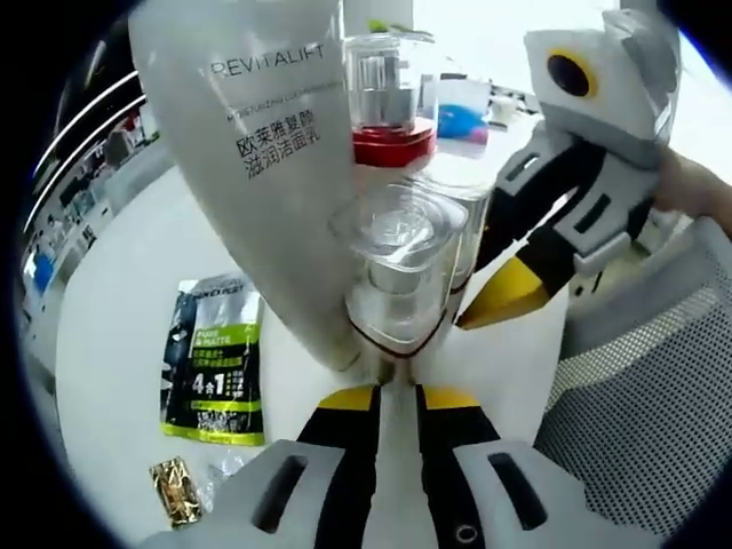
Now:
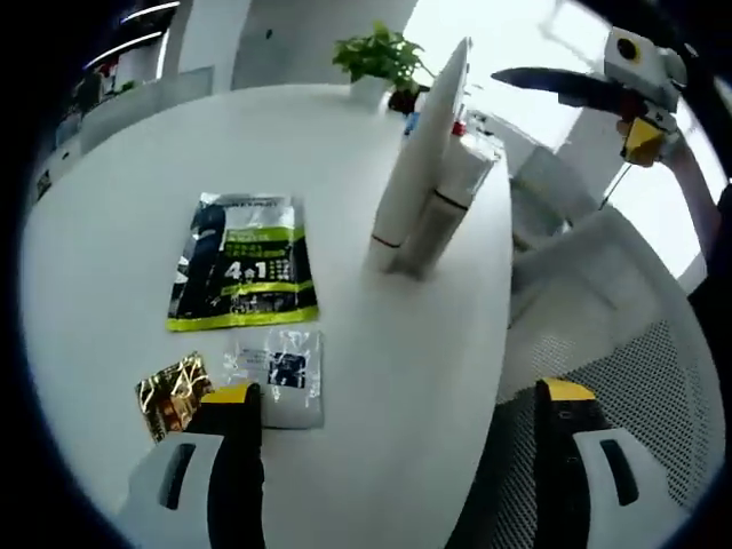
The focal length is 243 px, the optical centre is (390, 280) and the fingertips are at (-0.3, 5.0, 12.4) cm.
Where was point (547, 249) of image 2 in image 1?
[627, 286]
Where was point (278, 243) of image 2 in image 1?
[237, 347]
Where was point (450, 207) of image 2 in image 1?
[379, 350]
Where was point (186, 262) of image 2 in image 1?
[168, 367]
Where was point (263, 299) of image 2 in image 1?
[221, 418]
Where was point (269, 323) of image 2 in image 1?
[226, 443]
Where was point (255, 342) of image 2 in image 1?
[217, 460]
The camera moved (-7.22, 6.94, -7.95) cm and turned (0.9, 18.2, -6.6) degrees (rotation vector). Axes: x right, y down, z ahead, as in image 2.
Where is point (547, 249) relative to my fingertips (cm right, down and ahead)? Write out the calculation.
Match in image 1: (627, 286)
Lens distortion: too large to triangulate
Depth ≈ 25.8 cm
Right of the camera ≈ 19.8 cm
Down from the camera ≈ -3.9 cm
Offset = (right, down, depth) − fingertips = (19.8, -3.9, 25.8) − (-0.3, 5.0, 12.4) = (20.1, -8.9, 13.4) cm
Between the fingers? no
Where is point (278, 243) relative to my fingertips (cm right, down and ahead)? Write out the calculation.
Match in image 1: (237, 347)
Lens distortion: too large to triangulate
Depth ≈ 19.0 cm
Right of the camera ≈ -9.5 cm
Down from the camera ≈ -3.2 cm
Offset = (right, down, depth) − fingertips = (-9.5, -3.2, 19.0) − (-0.3, 5.0, 12.4) = (-9.2, -8.2, 6.6) cm
Between the fingers? no
